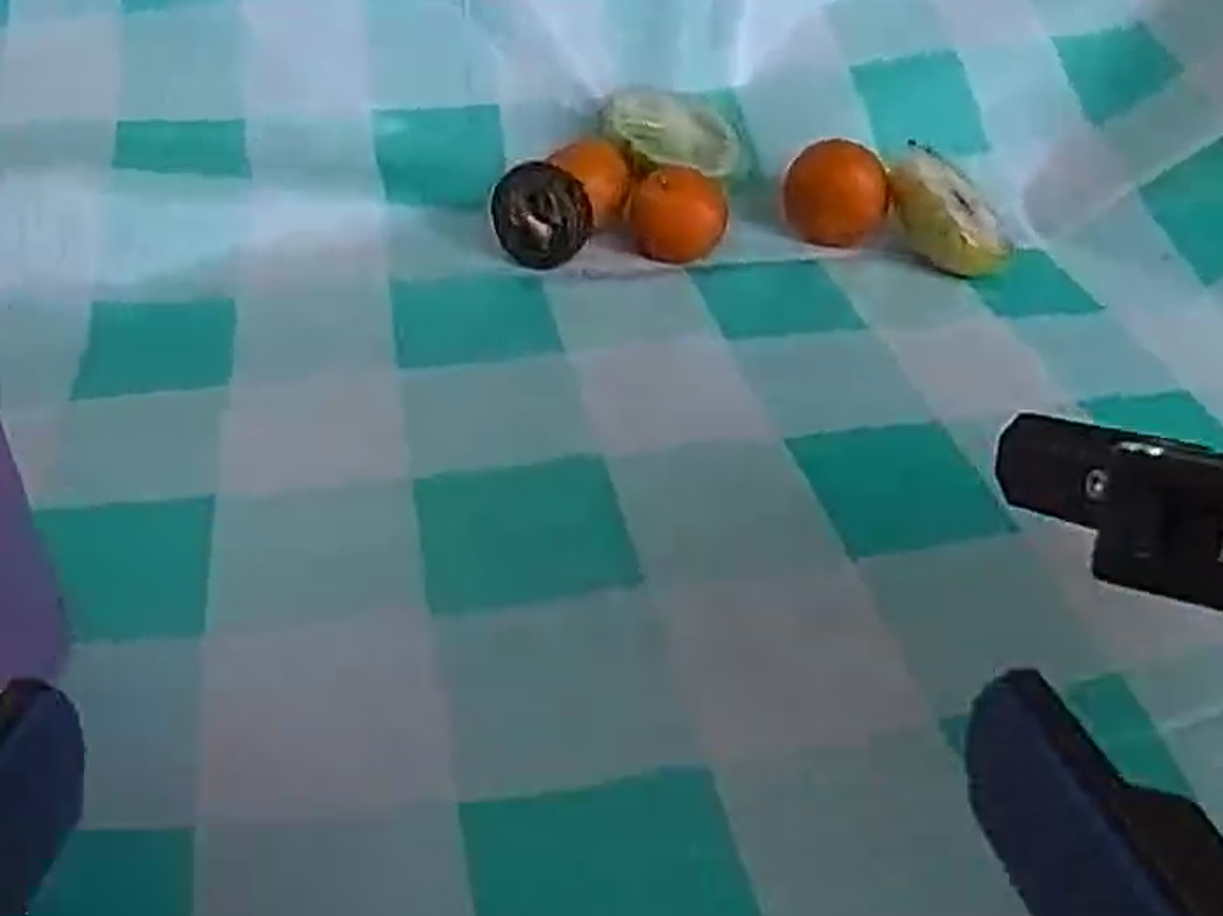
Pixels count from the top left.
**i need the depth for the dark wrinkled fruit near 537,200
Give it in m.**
roughly 0.403 meters

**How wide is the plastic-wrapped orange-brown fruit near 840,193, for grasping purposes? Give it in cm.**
roughly 4.4 centimeters

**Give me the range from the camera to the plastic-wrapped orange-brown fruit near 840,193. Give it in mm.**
roughly 421 millimeters

